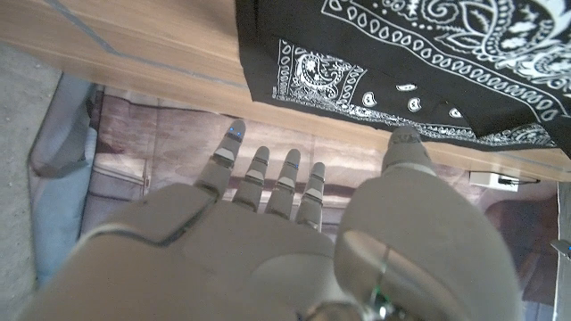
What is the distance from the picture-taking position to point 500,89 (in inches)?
6.98

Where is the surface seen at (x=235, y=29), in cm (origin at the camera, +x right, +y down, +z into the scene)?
(-5.4, -12.7, 19.8)

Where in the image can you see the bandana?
(428,61)

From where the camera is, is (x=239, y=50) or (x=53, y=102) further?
(x=53, y=102)

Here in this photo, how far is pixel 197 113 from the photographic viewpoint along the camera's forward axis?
58.1 cm

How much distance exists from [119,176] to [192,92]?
1.068 ft

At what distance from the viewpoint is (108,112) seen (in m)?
0.519

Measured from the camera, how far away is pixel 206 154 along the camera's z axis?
1.910 feet

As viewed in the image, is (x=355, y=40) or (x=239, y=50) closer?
(x=355, y=40)

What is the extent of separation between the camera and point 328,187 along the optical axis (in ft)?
2.115

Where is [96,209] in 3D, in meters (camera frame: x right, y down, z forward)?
(-0.503, 0.100, 0.517)

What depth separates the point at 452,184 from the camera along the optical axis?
755 mm

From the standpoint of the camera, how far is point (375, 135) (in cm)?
50.5

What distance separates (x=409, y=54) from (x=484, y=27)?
1.83 inches

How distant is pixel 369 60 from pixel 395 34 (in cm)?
3.7

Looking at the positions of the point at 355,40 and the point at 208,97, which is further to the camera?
the point at 208,97

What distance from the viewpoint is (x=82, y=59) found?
35.5 centimetres

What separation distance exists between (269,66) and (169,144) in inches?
18.18
